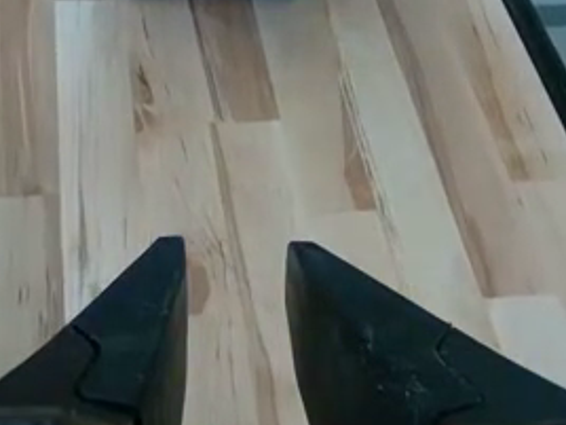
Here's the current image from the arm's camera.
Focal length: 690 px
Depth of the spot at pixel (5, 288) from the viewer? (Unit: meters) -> 0.329 m
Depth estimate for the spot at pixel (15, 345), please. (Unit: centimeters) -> 31.8 cm
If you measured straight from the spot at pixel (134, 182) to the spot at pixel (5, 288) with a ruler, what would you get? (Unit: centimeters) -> 9.0 cm
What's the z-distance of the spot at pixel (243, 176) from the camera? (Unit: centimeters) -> 39.1 cm
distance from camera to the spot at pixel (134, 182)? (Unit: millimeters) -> 373 mm
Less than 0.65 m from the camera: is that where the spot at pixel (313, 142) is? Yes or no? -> yes
